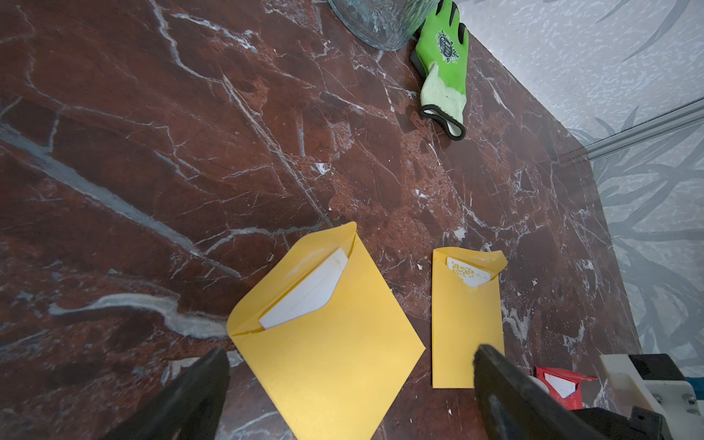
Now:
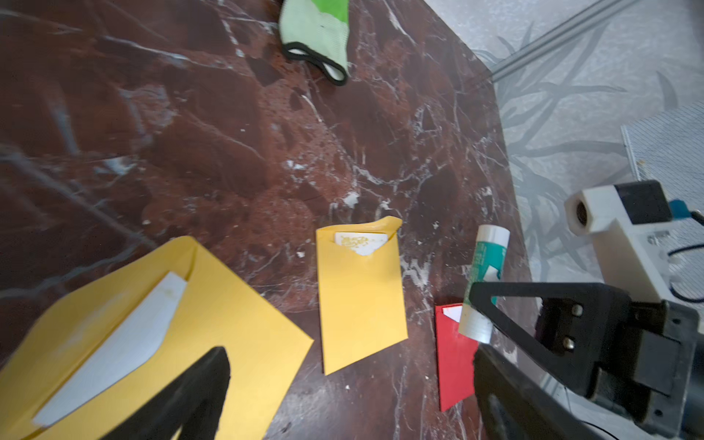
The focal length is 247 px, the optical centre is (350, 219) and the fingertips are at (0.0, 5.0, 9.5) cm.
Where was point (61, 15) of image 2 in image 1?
[308, 78]
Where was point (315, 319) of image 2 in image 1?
[427, 329]
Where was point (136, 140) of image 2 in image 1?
[331, 154]
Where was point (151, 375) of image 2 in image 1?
[321, 320]
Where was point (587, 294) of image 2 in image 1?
out of view
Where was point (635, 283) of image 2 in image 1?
out of view
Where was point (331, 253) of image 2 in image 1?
[443, 274]
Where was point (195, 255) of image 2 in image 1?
[354, 241]
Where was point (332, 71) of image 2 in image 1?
[451, 129]
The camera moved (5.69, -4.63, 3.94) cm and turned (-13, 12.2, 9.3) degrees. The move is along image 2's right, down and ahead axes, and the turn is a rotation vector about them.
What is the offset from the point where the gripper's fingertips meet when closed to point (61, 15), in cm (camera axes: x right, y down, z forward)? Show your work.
Same point in image 1: (308, 78)
Lens distortion: small
Without the rotation = (308, 78) rotated by (13, -12.2, -9.3) degrees = (202, -9)
Parallax in x = 202 − 61 = 141 px
Pixels from centre = 202 − 350 = -148 px
Depth = (focal length × move right − pixels from centre × move ahead) ÷ parallax = (247 × 5.69 − (-148) × 3.94) ÷ 141 = (1405.43 − (-583.12)) ÷ 141 = 1988.55 ÷ 141 = 14.1 cm
Right of the camera ≈ -16.6 cm
Down from the camera ≈ -10.9 cm
From the fingertips = (right, down, depth) − fingertips = (-16.6, -10.9, 14.1) − (0.0, 5.0, 9.5) = (-16.6, -15.9, 4.6) cm
Would closing now pinch that exact spot? no
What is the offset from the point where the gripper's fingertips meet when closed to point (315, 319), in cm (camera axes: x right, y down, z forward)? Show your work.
Same point in image 1: (427, 329)
Lens distortion: small
Without the rotation = (427, 329) rotated by (13, -12.2, -9.3) degrees = (380, 256)
Parallax in x = 380 − 315 = 65 px
Pixels from centre = 380 − 350 = 30 px
Depth = (focal length × move right − pixels from centre × move ahead) ÷ parallax = (247 × 5.69 − 30 × 3.94) ÷ 65 = (1405.43 − 118.2) ÷ 65 = 1287.23 ÷ 65 = 19.8 cm
Right of the camera ≈ -2.8 cm
Down from the camera ≈ 7.5 cm
From the fingertips = (right, down, depth) − fingertips = (-2.8, 7.5, 19.8) − (0.0, 5.0, 9.5) = (-2.8, 2.5, 10.3) cm
Would closing now pinch that exact spot? no
